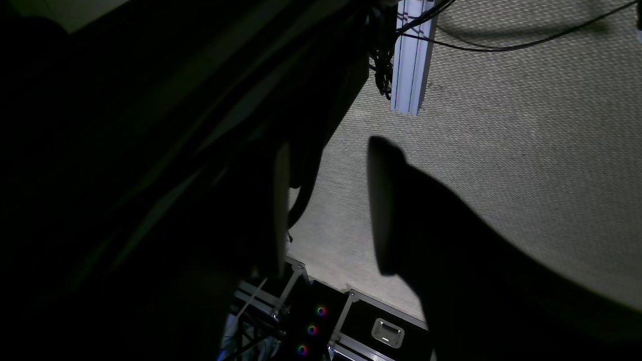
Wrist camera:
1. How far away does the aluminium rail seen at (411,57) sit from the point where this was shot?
21.3in
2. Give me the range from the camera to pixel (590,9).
17.9in
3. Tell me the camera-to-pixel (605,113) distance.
21.6in
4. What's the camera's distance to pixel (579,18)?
18.4in
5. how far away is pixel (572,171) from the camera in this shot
25.8in
